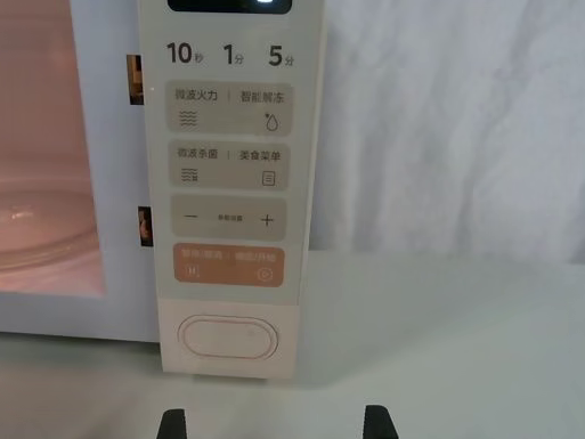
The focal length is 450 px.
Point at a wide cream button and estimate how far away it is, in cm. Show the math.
Position in the image: (233, 336)
Edge pixels: (178, 335), (277, 339)
Size in the image = √((277 − 178)² + (339 − 335)²) = 99 px
Actual size ≈ 5.7 cm
Distance = focal length × actual size / size in the image = 450 × 5.7 / 99 = 25.9 cm
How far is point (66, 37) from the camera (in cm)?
45.8
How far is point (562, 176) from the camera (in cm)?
51.6
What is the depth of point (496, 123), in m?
0.500
